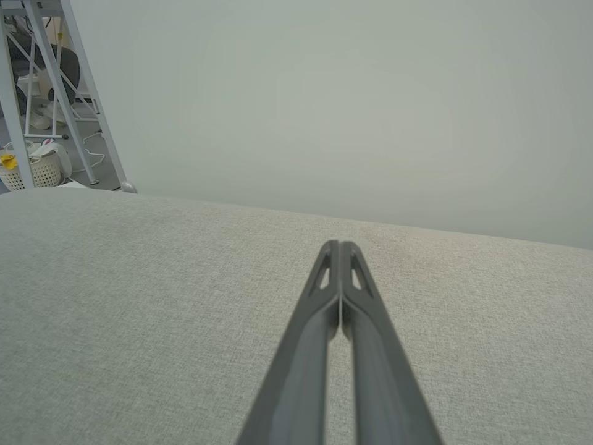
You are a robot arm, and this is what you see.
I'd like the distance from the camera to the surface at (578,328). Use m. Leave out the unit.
0.247
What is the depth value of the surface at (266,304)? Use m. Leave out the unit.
0.279
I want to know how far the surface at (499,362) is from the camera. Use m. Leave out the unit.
0.222
